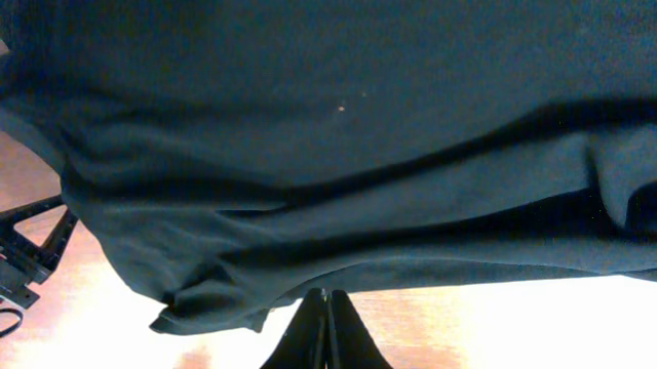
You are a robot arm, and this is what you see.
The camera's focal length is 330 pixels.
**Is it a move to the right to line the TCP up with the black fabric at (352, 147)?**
Yes.

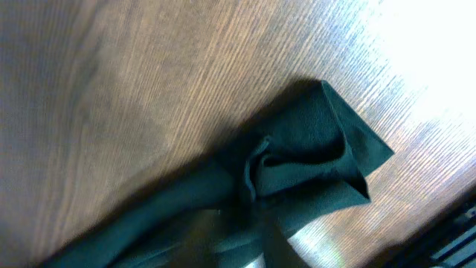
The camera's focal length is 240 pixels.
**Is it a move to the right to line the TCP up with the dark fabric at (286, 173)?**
Yes.

